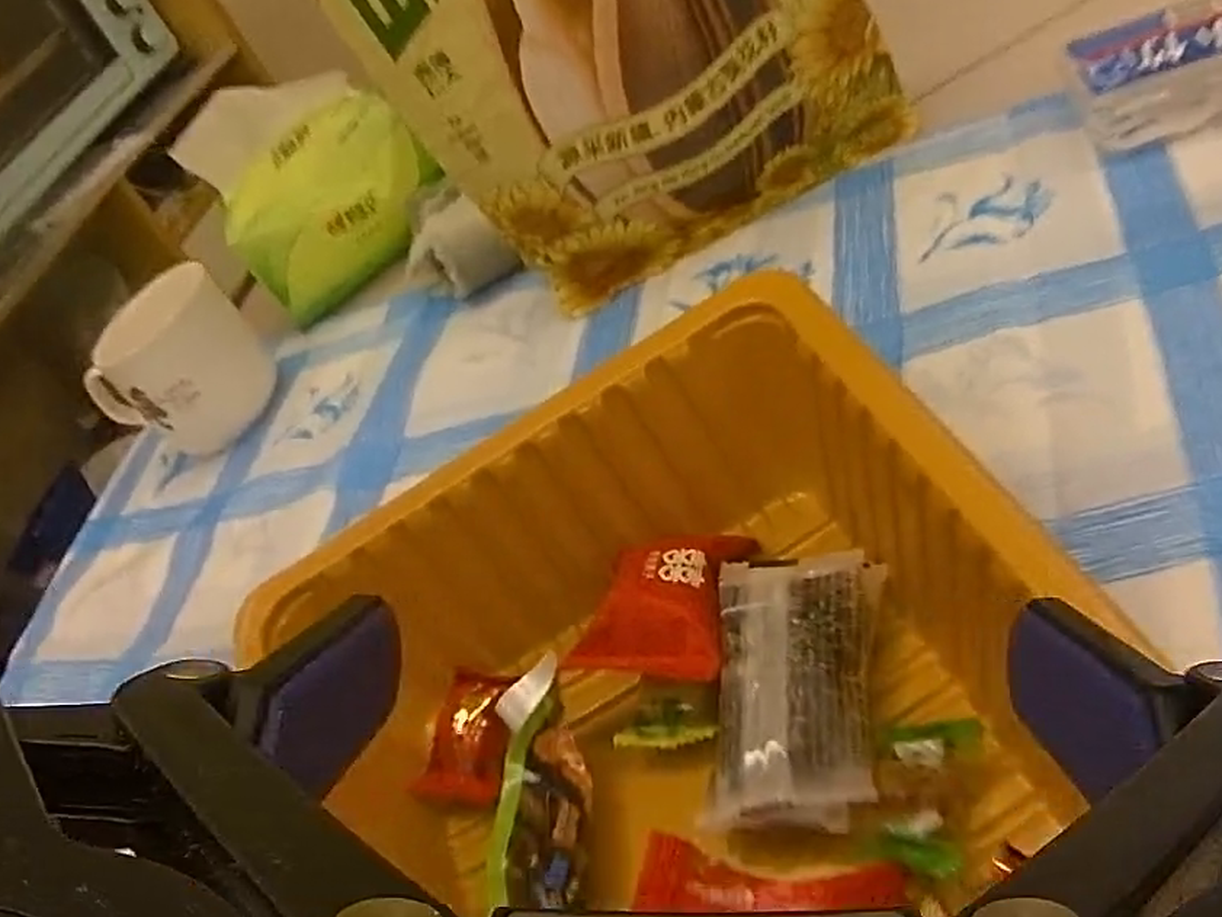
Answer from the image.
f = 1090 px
Q: For a 3 centimeters opening, is the dark bar narrow enough? Reply YES or NO.
A: NO
Q: Compute the depth of the dark bar in camera coordinates.
A: approximately 28 centimeters
